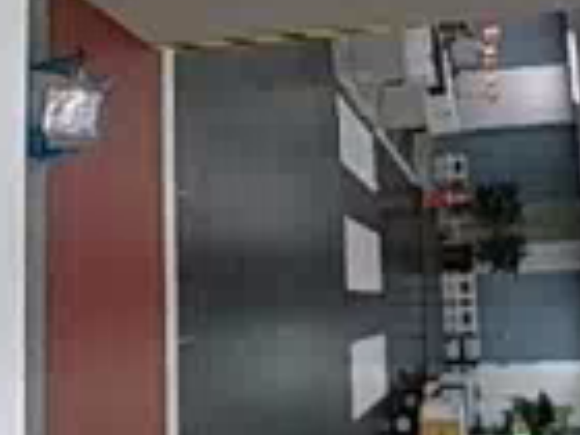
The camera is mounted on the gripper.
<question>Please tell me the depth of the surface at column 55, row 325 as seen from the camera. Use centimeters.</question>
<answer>231.9 centimeters</answer>
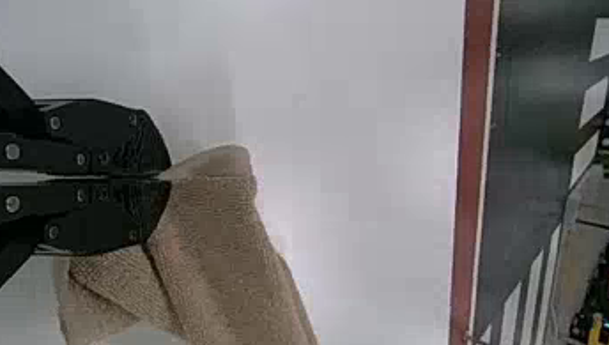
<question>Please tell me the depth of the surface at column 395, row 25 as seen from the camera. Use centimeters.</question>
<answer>39.7 centimeters</answer>
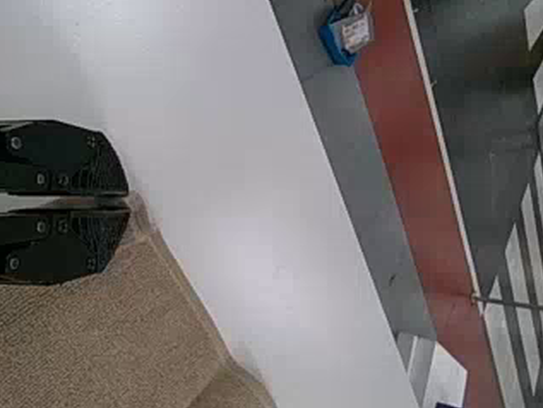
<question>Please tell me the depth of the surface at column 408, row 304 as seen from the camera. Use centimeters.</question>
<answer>235.0 centimeters</answer>
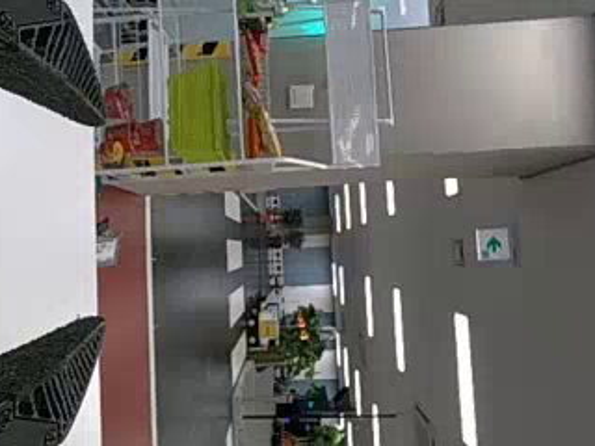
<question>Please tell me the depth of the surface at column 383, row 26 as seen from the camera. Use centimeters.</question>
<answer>209.7 centimeters</answer>
